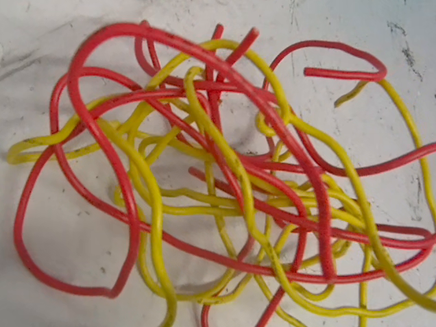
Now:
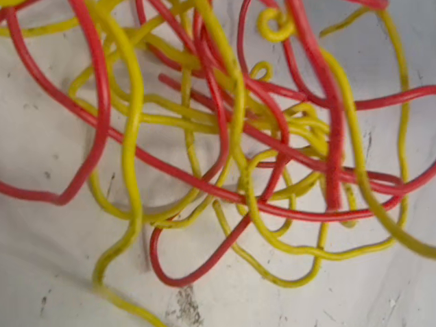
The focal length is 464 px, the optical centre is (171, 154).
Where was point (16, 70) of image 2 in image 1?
[67, 187]
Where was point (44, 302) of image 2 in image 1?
out of view
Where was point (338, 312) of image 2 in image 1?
out of view
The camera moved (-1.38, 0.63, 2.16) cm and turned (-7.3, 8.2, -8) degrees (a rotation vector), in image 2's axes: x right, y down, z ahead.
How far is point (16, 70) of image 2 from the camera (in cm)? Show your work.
Same point in image 1: (67, 187)
Lens distortion: small, but non-square pixels can throw off triangulation
Estimated depth ~ 14.3 cm
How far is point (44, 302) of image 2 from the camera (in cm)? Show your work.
Same point in image 1: out of view, so can't triangulate
Estimated depth ~ 13.6 cm
